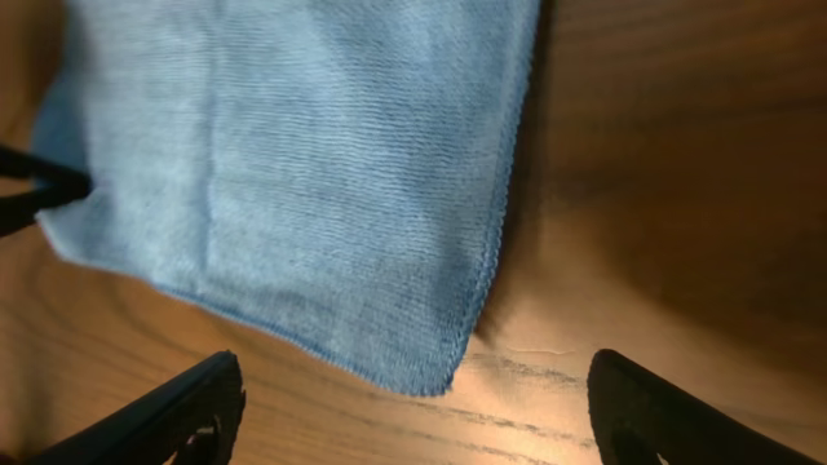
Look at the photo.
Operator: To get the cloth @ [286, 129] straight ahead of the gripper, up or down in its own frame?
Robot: Up.
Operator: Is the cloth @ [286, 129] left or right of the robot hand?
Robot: Left.
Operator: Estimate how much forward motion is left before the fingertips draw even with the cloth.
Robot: Approximately 106 millimetres.
